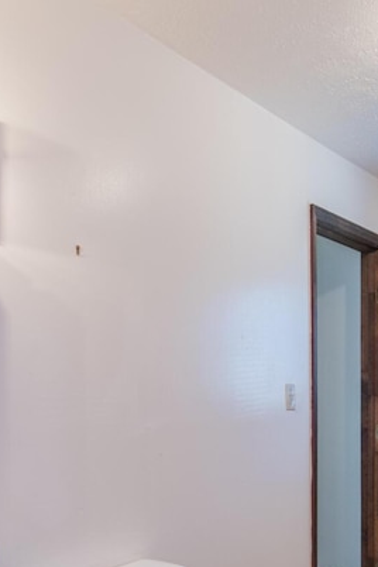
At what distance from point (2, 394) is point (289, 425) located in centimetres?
143

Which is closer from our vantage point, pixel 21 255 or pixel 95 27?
pixel 21 255

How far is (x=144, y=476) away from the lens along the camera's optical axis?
1.80 metres

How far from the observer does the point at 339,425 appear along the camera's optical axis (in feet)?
12.4

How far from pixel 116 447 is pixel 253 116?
145 cm

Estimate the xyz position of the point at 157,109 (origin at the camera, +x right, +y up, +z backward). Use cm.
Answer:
(-11, 55, -207)

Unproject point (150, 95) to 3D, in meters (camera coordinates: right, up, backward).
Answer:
(-0.13, 0.59, -2.05)

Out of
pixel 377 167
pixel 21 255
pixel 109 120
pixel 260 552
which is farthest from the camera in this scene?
pixel 377 167

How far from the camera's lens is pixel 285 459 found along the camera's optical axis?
2.45 meters

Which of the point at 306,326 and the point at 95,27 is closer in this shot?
the point at 95,27

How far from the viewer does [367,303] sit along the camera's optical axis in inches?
138

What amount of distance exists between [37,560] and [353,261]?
9.62ft

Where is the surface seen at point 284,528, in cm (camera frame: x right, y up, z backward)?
(40, -103, -238)

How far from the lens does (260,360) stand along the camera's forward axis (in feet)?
7.81

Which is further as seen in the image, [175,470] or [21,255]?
[175,470]

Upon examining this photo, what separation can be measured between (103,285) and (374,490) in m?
2.30

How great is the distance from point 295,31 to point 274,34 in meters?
0.07

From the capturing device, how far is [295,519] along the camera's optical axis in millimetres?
2461

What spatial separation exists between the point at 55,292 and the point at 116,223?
0.33m

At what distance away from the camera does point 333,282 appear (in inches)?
155

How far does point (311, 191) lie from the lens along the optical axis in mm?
2842

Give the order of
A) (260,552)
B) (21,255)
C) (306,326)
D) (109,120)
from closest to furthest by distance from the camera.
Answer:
(21,255), (109,120), (260,552), (306,326)

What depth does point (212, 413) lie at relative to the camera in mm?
2103
